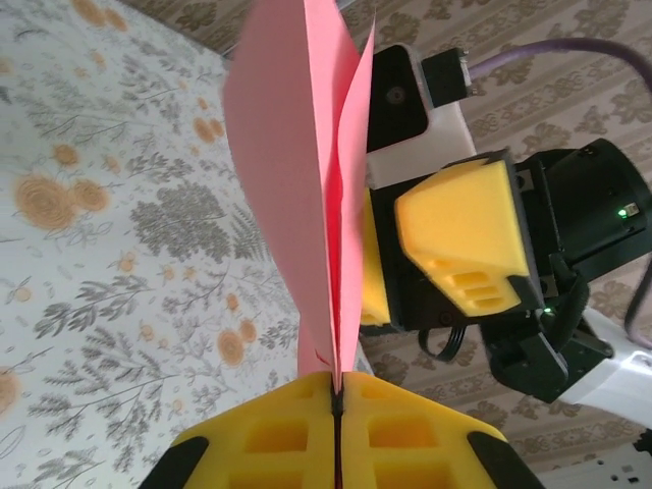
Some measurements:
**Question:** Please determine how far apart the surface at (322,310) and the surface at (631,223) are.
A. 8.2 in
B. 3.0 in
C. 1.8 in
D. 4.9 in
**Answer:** A.

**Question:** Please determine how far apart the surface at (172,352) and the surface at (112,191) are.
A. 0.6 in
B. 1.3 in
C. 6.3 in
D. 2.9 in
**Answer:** C.

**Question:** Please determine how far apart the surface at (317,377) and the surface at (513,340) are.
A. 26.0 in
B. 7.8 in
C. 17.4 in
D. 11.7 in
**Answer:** B.

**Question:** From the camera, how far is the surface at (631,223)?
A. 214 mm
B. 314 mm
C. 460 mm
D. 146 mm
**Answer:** A.

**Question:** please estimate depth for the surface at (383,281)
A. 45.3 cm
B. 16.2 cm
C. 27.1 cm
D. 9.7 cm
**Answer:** B.

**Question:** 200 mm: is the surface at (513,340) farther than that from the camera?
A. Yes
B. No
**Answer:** A.

